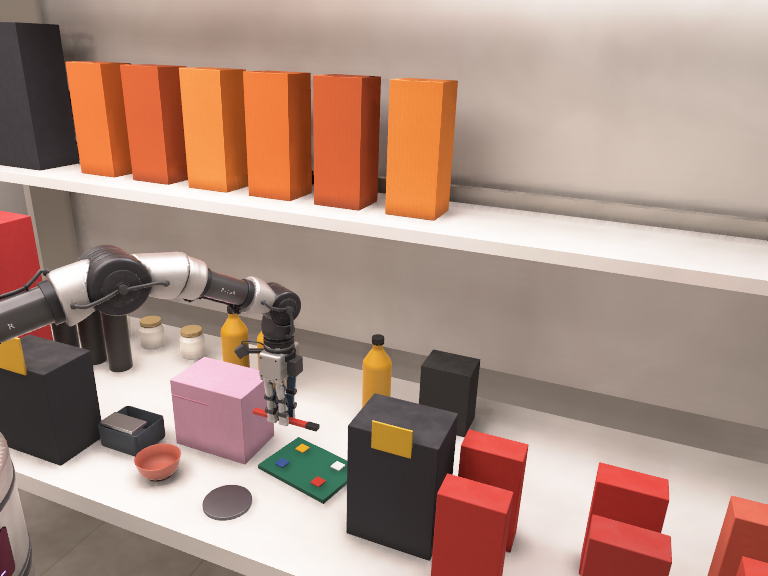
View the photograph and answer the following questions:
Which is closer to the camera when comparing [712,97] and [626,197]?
[712,97]

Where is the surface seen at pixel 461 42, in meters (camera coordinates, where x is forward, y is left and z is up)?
(1.594, -0.202, 0.639)

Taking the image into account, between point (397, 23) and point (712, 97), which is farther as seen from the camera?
point (397, 23)

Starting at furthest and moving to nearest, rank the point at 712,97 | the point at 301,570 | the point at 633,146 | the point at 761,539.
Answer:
the point at 633,146 → the point at 712,97 → the point at 301,570 → the point at 761,539

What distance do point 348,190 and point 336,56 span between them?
45.3 cm

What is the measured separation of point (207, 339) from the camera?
2.04 meters

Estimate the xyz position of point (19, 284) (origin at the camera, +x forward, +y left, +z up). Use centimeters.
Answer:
(155.1, 92.3, 0.9)

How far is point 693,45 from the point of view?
4.607ft

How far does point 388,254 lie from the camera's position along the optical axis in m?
1.88

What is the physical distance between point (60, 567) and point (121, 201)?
1282 mm

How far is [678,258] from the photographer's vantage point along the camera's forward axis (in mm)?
1272

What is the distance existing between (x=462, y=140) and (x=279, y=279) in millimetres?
783

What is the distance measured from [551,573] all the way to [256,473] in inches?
26.44

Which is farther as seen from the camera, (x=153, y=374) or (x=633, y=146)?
(x=153, y=374)

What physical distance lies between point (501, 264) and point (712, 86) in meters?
0.67

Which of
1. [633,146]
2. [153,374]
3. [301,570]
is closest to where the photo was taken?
[301,570]

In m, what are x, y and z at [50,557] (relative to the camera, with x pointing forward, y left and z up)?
(2.127, 1.158, -0.936)

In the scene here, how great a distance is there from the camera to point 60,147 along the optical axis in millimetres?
1936

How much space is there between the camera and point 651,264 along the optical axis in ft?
4.04

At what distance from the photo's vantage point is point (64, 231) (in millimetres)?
2313

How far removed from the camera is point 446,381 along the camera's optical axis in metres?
1.54

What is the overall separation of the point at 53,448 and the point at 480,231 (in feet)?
3.60

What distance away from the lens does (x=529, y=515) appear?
1.32 m
